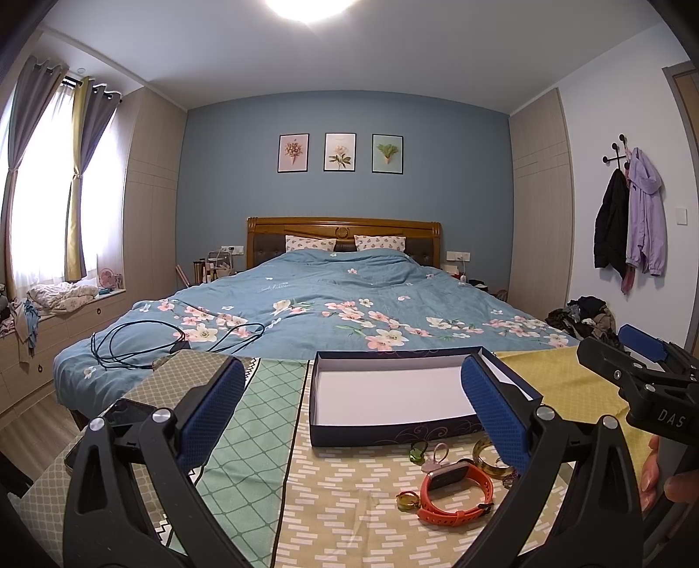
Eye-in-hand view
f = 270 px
distance camera the point at (441, 127)
(in meters) -> About 2.33 meters.
Of the two, the point at (370, 275) and the point at (370, 416), which one is farther back? -> The point at (370, 275).
is the camera less than 1 meter away from the point at (270, 182)
Write 1 for yes and 0 for no. -> 0
Give the depth of the point at (174, 102) relative to the camera. (in meters) -> About 1.95 meters.
What's the distance to the point at (468, 133) from the camera position? (in meters) -> About 2.33 meters.
At what distance from the camera does the point at (271, 384) appear? (in meters) -> About 0.37 meters.
